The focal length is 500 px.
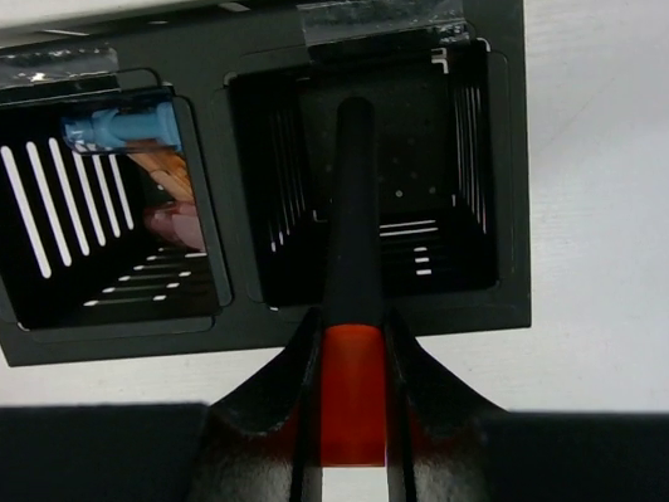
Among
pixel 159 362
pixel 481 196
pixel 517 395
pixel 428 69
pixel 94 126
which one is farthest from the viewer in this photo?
pixel 159 362

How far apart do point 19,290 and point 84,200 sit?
5.3 cm

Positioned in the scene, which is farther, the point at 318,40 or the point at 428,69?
the point at 428,69

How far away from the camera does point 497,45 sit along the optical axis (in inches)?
5.24

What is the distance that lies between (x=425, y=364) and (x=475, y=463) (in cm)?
6.1

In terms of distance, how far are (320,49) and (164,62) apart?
0.149 feet

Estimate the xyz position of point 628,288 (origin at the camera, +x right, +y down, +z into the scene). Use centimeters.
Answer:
(17.5, 2.3, 28.5)

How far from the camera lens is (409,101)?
9.66 inches

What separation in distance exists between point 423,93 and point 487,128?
0.10 metres

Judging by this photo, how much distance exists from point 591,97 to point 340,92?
0.436ft

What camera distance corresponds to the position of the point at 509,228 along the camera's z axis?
5.90 inches

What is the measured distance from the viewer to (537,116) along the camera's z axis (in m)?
0.26

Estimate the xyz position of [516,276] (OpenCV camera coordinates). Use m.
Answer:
(0.058, 0.008, 0.154)

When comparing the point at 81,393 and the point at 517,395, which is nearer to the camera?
the point at 517,395

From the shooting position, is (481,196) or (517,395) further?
(517,395)

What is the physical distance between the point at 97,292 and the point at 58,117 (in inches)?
2.83

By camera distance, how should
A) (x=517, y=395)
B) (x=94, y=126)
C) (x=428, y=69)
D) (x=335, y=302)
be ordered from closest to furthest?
(x=335, y=302), (x=94, y=126), (x=428, y=69), (x=517, y=395)

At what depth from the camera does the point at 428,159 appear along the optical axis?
258 mm

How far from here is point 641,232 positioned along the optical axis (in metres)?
0.27

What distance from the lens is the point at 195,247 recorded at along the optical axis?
0.24 metres

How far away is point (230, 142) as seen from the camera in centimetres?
14.9

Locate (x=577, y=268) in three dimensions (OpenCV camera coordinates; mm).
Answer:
(144, 10, 284)

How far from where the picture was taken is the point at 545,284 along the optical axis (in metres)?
0.29
